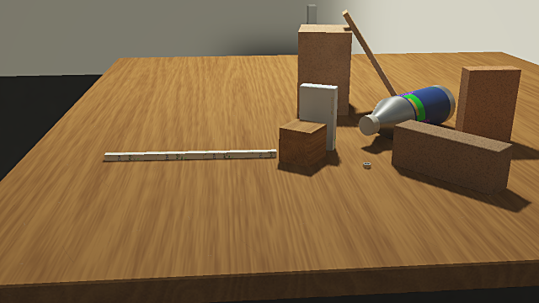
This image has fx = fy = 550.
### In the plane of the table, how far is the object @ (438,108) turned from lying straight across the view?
approx. 41°

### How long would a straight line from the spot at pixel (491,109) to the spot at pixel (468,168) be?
approx. 0.194 metres

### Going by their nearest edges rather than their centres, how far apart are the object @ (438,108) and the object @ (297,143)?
approx. 0.076 metres

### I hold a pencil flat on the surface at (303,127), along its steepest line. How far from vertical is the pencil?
approx. 89°

